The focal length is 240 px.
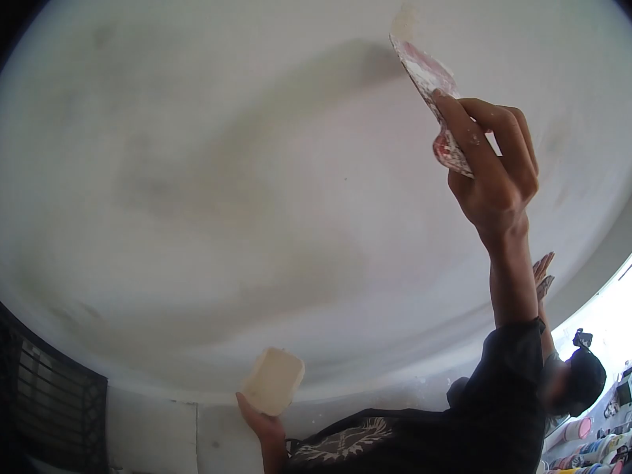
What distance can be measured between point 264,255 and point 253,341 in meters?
0.306

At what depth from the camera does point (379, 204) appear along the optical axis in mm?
301

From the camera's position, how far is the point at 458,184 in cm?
16.3

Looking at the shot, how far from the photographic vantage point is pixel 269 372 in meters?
0.437

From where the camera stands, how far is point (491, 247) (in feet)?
0.624

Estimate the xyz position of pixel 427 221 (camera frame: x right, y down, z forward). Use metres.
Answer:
(0.164, -0.024, 0.334)

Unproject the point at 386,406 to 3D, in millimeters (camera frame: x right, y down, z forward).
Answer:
(405, 1003, 1137)

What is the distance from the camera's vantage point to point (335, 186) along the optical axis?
0.274m

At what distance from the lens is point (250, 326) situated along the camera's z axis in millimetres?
481

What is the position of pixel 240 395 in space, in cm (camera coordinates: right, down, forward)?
(-15.1, 30.5, 38.2)

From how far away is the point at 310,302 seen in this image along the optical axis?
18.00 inches

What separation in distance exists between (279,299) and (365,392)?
1.052 metres

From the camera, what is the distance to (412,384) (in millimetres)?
1206

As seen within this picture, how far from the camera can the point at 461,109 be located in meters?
0.123
